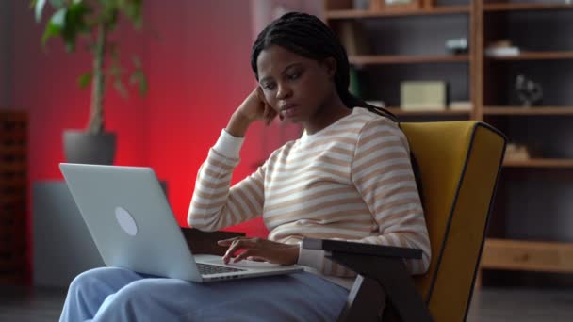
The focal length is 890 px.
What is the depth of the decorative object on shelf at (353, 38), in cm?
477.0
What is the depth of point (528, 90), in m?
4.566
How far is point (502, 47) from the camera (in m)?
4.520
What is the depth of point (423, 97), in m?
4.629
